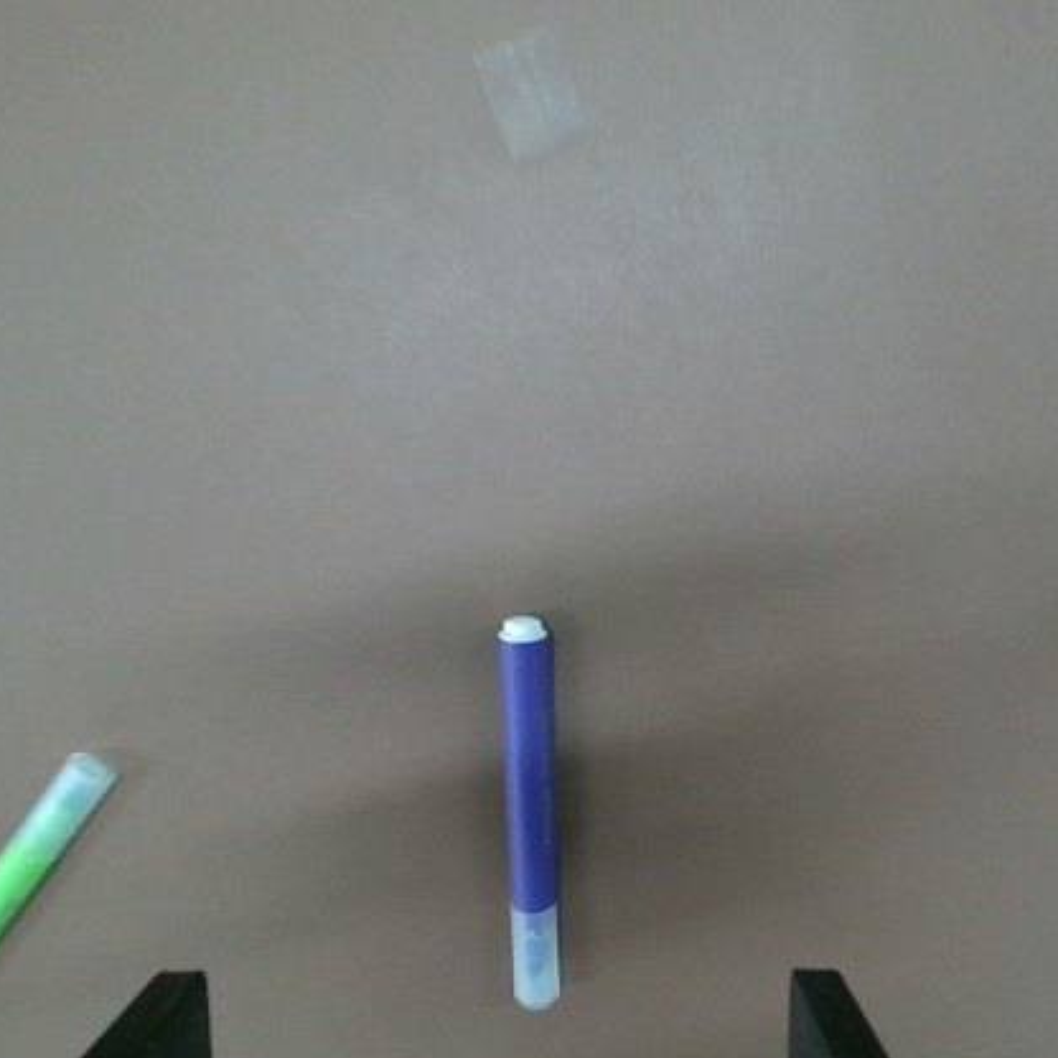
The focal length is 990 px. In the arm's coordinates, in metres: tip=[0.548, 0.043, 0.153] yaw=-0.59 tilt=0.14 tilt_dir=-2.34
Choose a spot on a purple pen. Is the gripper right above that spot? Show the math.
Purple pen: pixel (522, 637)
Spot straight below the gripper: (537, 735)
Error right in the image ≈ -0.004 m
Error up in the image ≈ 0.029 m
Image right, in the arm's axes = (cos(yaw), sin(yaw)) = (cos(-0.59), sin(-0.59)) = (0.831, -0.556)
Image up, in the arm's axes = (-sin(yaw), cos(yaw)) = (0.556, 0.831)
Move = error right × image right + error up × image up = -0.004 × (0.831, -0.556) + 0.029 × (0.556, 0.831) = (0.013, 0.026) m
Target = tip + move = (0.548, 0.043) + (0.013, 0.026) = (0.561, 0.069) m
Distance to move = √(0.013² + 0.026²) = 0.029 m
Lined up (within 0.02 m)? 0.029 ≥ 0.02, so no
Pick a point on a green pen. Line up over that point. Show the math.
Green pen: pixel (82, 782)
Spot straight below the gripper: (537, 735)
Error right in the image ≈ -0.141 m
Error up in the image ≈ -0.016 m
Image right, in the arm's axes = (cos(yaw), sin(yaw)) = (cos(-0.59), sin(-0.59)) = (0.831, -0.556)
Image up, in the arm's axes = (-sin(yaw), cos(yaw)) = (0.556, 0.831)
Move = error right × image right + error up × image up = -0.141 × (0.831, -0.556) + (-0.016) × (0.556, 0.831) = (-0.126, 0.065) m
Target = tip + move = (0.548, 0.043) + (-0.126, 0.065) = (0.422, 0.108) m
Distance to move = √((-0.126)² + 0.065²) = 0.142 m
Lined up before the move (within 0.02 m)? 0.142 ≥ 0.02, so no
